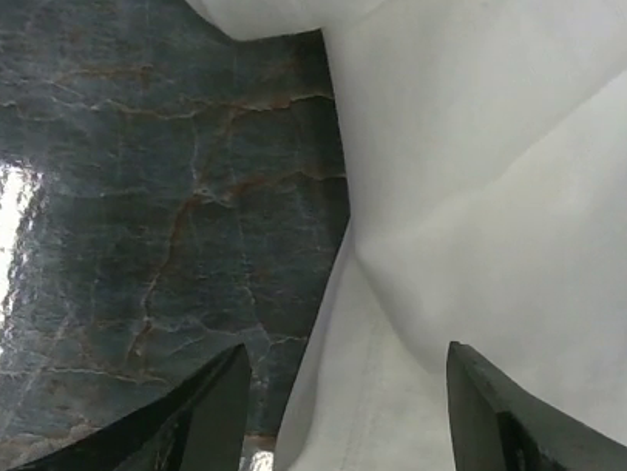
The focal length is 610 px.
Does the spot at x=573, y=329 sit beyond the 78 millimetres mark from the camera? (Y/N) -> Y
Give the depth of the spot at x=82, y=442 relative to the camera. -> About 89 millimetres
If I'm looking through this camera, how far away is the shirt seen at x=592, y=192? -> About 163 millimetres
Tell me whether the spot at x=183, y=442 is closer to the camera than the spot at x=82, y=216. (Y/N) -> Y
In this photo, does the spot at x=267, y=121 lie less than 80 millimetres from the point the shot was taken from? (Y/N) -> N
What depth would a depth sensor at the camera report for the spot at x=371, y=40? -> About 129 millimetres
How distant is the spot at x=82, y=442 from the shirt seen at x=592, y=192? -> About 140 millimetres
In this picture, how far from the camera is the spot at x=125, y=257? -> About 151 millimetres
